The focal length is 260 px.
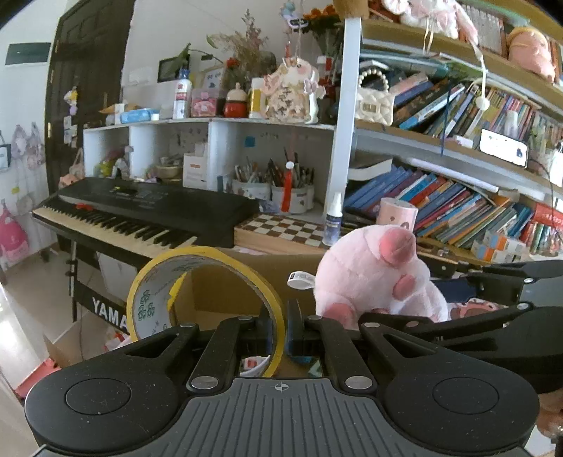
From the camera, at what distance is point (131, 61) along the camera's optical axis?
959 mm

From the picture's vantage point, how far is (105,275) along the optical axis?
47.43 inches

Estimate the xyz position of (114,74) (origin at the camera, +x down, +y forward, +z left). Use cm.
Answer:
(-93.4, 101.1, 93.8)

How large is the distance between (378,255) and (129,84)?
146.5 cm

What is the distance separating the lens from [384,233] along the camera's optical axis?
0.475 feet

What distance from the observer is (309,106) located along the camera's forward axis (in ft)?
1.867

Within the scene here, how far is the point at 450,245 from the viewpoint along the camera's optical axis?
66.8cm

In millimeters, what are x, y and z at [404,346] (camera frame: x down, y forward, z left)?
(35, 76, -40)

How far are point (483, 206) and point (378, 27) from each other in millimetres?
577

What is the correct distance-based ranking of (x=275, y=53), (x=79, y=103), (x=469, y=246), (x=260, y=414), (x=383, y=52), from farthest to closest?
(x=79, y=103), (x=275, y=53), (x=469, y=246), (x=383, y=52), (x=260, y=414)

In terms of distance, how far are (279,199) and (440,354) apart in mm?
829

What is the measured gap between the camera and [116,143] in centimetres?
110.2

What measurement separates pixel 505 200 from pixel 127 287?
1.584 meters

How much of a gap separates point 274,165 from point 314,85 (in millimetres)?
330

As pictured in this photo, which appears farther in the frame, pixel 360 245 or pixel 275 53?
pixel 275 53

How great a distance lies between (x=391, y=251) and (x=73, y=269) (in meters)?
1.294

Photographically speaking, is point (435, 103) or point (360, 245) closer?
point (360, 245)

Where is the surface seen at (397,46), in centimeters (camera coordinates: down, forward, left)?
(-47.8, 46.6, -27.8)

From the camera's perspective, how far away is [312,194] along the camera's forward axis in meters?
0.871

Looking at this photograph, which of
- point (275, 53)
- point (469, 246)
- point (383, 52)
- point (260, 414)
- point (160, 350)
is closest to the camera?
point (260, 414)

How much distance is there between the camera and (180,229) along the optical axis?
62.5cm

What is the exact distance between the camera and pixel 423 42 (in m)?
0.427

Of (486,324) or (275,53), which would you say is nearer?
(486,324)
